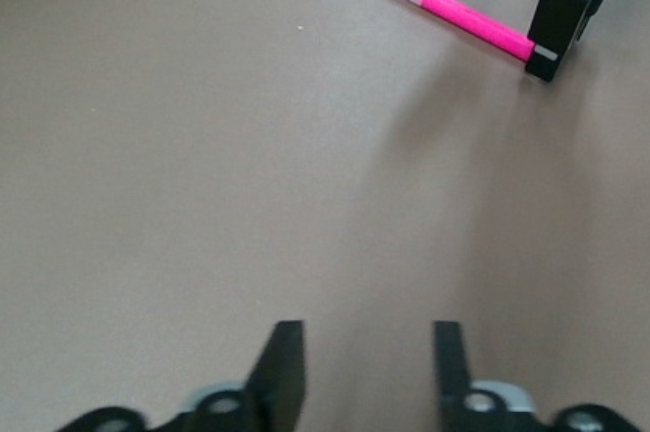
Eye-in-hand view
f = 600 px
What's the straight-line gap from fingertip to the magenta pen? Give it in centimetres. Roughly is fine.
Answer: roughly 32 centimetres
